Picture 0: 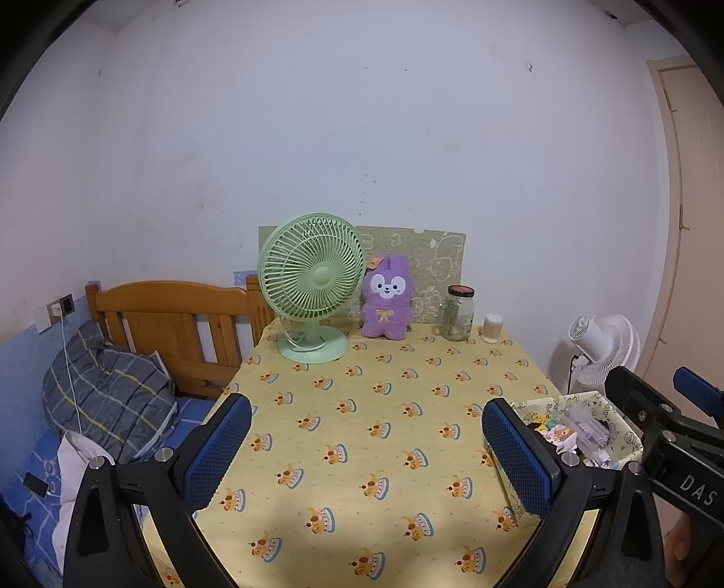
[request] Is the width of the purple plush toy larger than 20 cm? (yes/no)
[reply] No.
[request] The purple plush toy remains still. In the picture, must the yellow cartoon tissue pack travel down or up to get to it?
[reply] up
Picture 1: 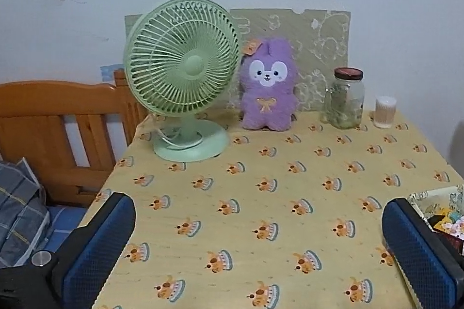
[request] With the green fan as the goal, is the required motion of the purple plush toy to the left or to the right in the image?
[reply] left
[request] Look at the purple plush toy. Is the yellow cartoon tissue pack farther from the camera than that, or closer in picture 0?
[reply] closer
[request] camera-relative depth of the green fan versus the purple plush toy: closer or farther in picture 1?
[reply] closer
